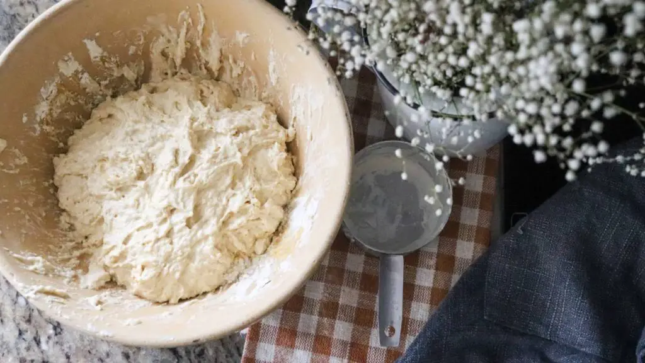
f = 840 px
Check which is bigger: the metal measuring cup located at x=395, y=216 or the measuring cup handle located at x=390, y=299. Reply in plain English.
The larger object between the metal measuring cup located at x=395, y=216 and the measuring cup handle located at x=390, y=299 turns out to be the metal measuring cup.
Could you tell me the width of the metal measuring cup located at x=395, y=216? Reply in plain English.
The metal measuring cup located at x=395, y=216 is approximately 8.3 cm in width.
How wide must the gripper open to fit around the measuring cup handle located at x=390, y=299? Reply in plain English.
In reality, the measuring cup handle located at x=390, y=299 is 1.9 cm wide.
